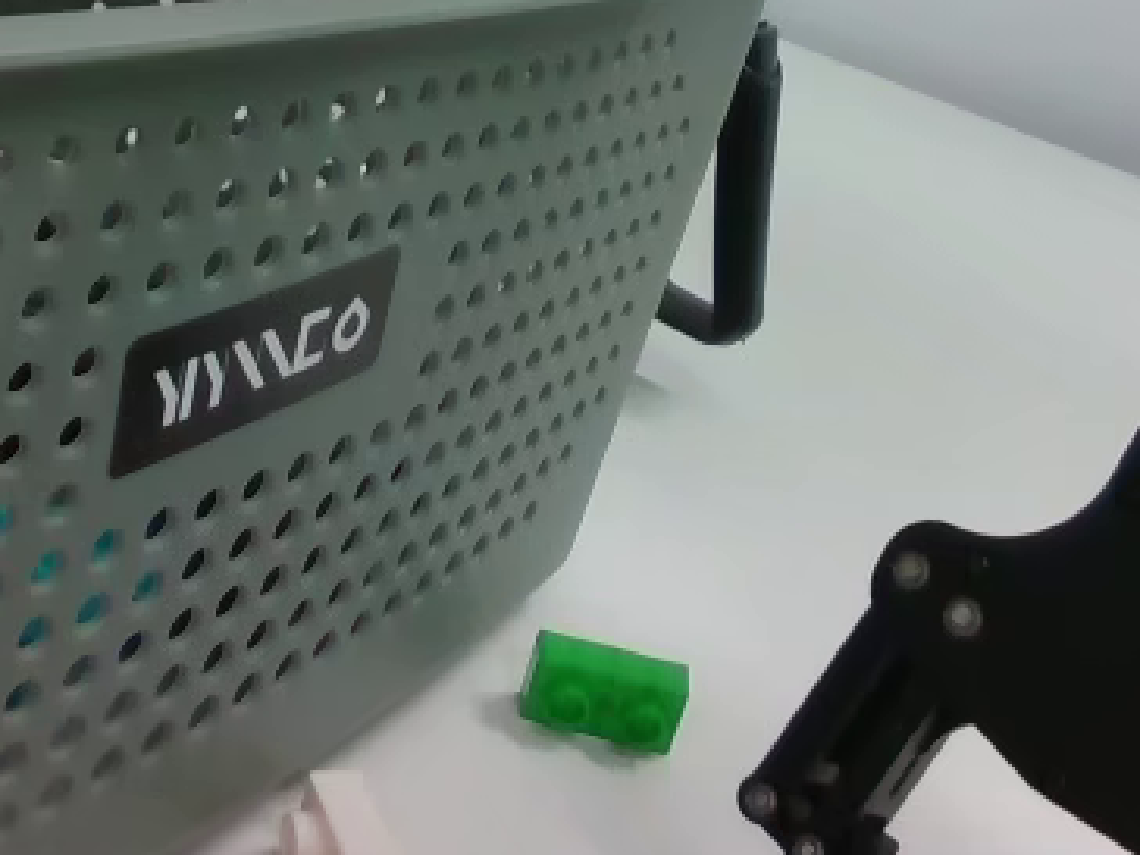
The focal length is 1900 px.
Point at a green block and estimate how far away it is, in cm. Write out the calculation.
Position in the image: (599, 690)
Opposite edges: (526, 674), (681, 713)
Size in pixels = sqrt((681 - 526)^2 + (713 - 674)^2) = 160 px
True size ≈ 3.2 cm
Distance = focal length * true size / size in pixels = 1900 * 3.2 / 160 = 38.0 cm
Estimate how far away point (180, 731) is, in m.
0.294
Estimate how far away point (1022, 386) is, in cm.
61.8
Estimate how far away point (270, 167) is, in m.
0.257
